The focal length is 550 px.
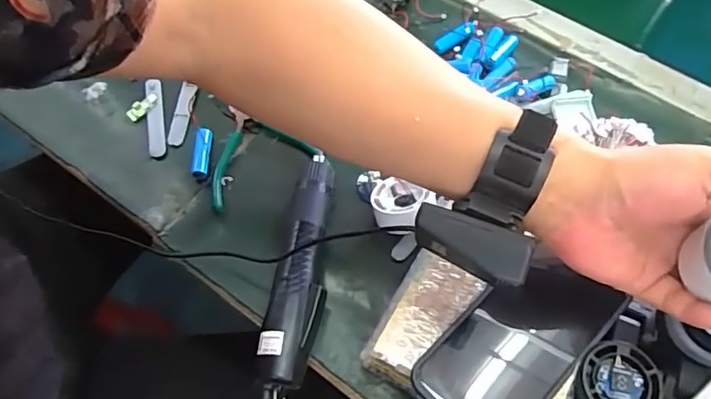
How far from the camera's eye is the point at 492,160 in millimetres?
319

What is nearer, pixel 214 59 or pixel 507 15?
pixel 214 59

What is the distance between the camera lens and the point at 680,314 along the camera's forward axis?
0.33 meters

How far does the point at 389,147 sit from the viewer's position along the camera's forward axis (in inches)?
13.09

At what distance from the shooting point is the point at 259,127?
537 millimetres

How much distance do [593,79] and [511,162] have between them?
301mm

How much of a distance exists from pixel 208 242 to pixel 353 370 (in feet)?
0.56

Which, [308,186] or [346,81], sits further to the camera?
[308,186]

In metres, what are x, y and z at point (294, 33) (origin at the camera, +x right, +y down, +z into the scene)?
(-0.035, -0.095, 0.315)

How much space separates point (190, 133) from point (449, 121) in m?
0.30

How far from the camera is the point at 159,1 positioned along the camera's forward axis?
1.013 ft

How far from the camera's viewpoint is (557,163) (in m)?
0.32

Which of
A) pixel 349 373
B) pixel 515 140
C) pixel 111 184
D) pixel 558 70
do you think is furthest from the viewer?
pixel 558 70

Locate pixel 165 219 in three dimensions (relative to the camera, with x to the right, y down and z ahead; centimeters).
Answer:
(-16.9, 1.8, 49.3)

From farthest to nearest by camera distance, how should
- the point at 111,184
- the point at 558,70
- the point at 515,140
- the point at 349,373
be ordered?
the point at 558,70
the point at 111,184
the point at 349,373
the point at 515,140

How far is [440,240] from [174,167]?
0.30 metres

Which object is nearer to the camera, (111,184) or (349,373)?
(349,373)

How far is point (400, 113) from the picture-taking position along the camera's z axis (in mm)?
321

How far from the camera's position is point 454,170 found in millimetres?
326

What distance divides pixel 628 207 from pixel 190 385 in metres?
0.48

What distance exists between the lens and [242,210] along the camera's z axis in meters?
0.51

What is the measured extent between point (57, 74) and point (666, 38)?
0.69 m

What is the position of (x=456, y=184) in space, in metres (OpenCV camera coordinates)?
(0.061, -0.009, 0.332)
